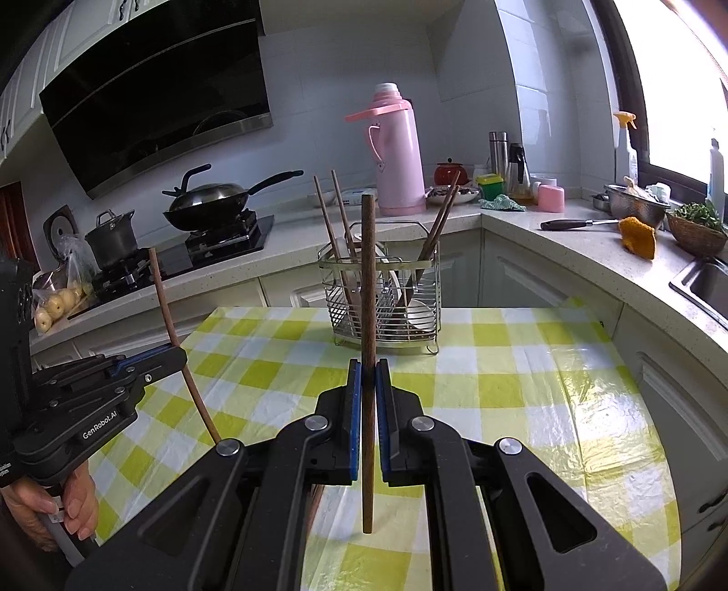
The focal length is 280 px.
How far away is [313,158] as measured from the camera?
1.041m

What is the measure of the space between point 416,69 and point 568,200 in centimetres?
85.5

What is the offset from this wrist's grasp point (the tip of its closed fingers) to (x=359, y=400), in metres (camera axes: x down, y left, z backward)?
(-0.001, 0.003, 0.034)

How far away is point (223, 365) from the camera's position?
0.427 meters

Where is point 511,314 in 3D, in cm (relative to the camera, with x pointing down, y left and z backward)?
(2.5, -25.0, -43.8)

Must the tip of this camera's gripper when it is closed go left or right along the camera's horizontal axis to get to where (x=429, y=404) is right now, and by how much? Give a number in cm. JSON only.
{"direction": "right", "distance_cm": 7.5}

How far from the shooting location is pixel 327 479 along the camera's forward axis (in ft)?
0.217

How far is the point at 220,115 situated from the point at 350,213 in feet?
2.061

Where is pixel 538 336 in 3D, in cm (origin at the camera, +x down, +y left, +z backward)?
(5.7, -27.0, -37.7)

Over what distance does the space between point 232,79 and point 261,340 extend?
0.885 meters

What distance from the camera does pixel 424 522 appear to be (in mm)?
190

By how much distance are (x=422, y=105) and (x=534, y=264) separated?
930 mm

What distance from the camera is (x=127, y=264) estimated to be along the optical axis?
69.5 cm

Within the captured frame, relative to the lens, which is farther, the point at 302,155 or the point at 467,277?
the point at 302,155

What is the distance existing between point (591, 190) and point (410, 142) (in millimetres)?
755

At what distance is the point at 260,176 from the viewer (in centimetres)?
101.9

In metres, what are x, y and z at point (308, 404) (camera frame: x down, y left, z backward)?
(0.135, 0.074, -0.339)

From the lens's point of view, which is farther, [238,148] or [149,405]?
[238,148]

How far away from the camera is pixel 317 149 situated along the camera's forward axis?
102.5 centimetres

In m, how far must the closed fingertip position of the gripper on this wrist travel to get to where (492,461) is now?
0.074

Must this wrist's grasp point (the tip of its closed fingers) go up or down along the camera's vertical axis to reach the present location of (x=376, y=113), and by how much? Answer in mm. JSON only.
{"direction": "up", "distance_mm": 468}

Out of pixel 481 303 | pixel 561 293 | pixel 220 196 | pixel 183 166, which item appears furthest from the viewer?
pixel 183 166

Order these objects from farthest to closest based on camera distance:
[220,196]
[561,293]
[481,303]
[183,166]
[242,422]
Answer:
[183,166] → [481,303] → [220,196] → [561,293] → [242,422]

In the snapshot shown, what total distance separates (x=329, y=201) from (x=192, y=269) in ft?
1.867

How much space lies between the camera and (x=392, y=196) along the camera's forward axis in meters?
0.701

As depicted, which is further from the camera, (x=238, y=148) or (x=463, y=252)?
(x=238, y=148)

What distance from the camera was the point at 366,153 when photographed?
1.079 meters
